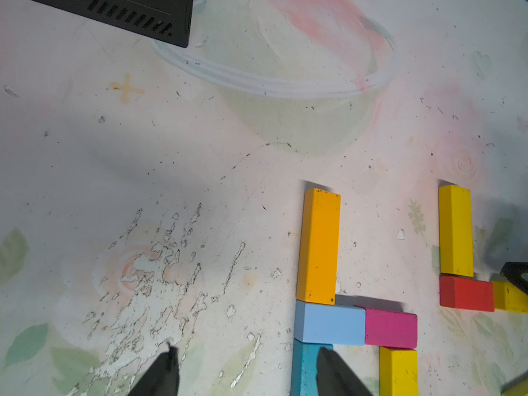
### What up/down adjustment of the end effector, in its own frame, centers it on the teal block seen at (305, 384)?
0.115 meters down

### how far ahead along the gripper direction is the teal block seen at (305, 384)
0.053 meters

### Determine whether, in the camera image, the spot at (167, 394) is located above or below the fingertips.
below

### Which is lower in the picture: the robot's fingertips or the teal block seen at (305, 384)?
the teal block seen at (305, 384)

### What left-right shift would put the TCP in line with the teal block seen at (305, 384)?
0.043 meters right

